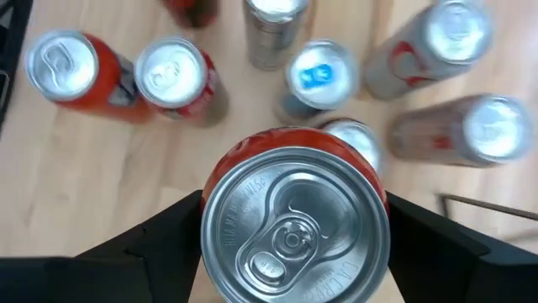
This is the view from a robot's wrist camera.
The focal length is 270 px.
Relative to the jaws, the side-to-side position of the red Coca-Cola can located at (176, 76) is 0.080 m to the left.
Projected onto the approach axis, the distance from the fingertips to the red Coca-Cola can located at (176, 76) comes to 0.122 m.
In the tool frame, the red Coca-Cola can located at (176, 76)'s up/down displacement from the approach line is 0.037 m up.
